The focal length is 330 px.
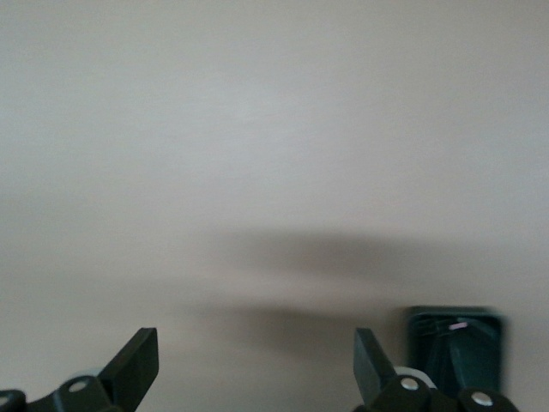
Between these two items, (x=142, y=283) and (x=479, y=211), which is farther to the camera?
(x=142, y=283)

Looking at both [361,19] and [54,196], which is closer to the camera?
[361,19]

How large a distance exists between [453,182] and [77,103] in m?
0.306

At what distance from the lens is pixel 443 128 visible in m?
0.251

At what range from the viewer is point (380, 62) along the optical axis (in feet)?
0.824

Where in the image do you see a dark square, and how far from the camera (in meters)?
(455, 352), 0.244 meters

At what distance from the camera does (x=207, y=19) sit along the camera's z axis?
257 mm

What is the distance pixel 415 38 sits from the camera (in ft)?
0.811

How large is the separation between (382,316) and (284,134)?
0.542ft

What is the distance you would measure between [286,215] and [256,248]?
3.6 cm

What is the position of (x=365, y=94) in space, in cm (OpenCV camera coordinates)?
(6.8, -8.8, 25.4)

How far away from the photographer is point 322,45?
0.253 meters

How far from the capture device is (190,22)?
0.847 ft

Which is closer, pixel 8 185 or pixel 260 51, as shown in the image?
pixel 260 51

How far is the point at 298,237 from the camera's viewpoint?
0.267 meters

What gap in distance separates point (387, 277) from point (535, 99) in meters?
0.173

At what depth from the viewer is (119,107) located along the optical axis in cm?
26.8

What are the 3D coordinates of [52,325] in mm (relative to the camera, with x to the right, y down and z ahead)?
(-196, 101, 288)
